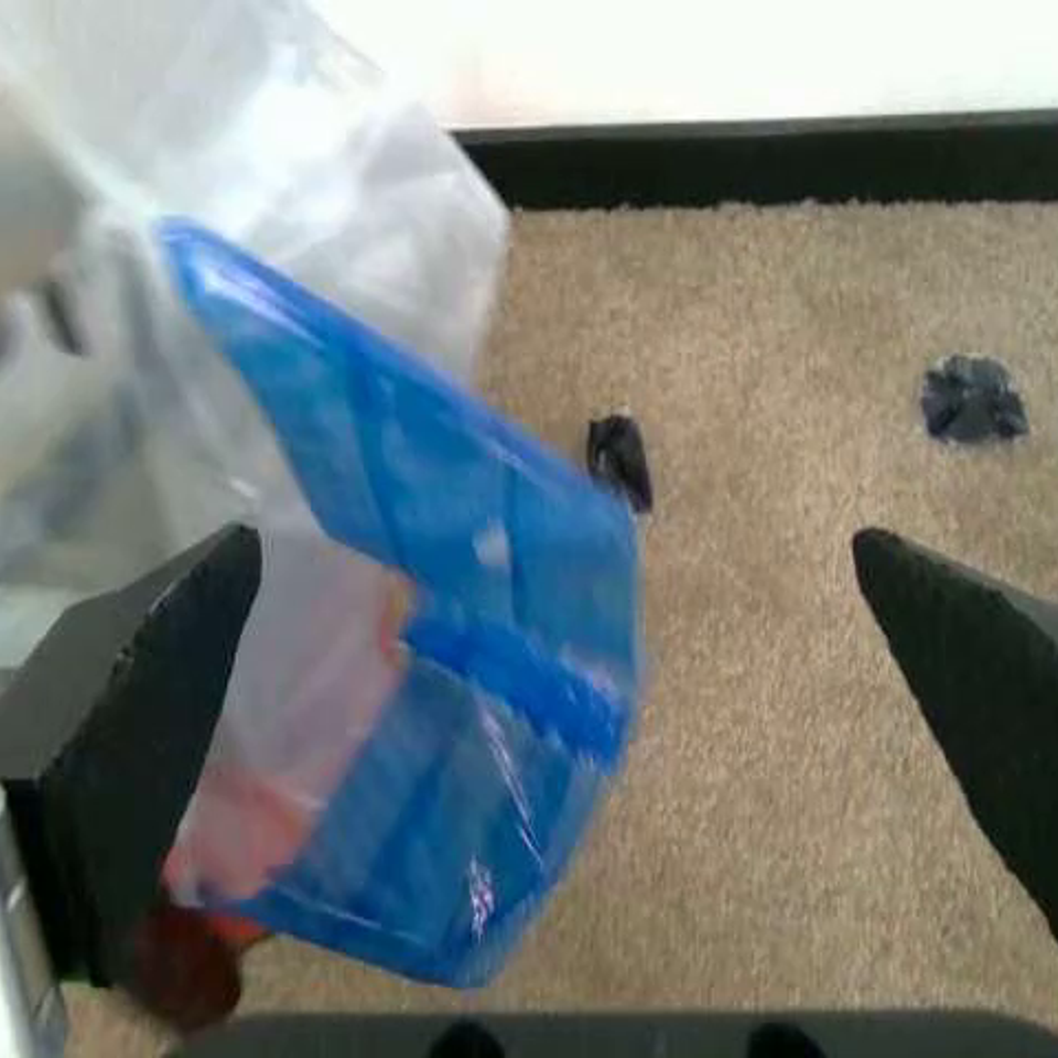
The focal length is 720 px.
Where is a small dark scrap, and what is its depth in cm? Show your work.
Location: (975, 406)
Endpoints: (922, 398), (1019, 398)
Apparent size = 1019 - 922 = 97 px
Physical size: about 5.6 cm
Depth = focal length * physical size / apparent size = 720 * 5.6 / 97 = 41.6 cm
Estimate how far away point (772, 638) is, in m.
0.38
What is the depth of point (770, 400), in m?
0.45
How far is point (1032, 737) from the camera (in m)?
0.09
